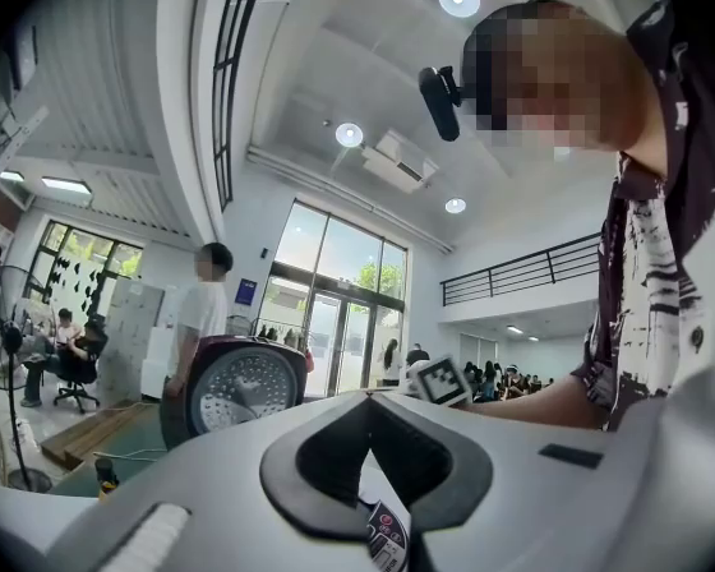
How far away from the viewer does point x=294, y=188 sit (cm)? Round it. About 431 cm.
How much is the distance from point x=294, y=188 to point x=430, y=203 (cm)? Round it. About 417 cm.
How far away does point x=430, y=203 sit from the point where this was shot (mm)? About 5739 mm.
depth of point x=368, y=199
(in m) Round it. About 4.77 m.
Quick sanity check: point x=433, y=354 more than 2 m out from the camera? Yes.
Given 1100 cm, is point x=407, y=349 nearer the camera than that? Yes.
